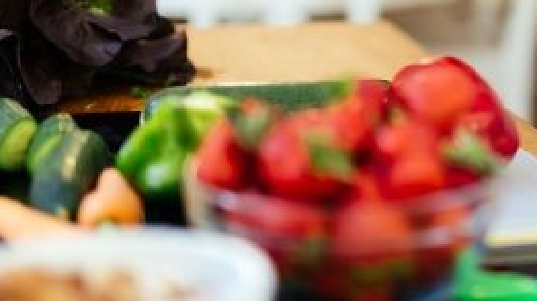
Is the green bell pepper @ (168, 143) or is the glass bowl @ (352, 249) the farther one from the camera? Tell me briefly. Probably the green bell pepper.
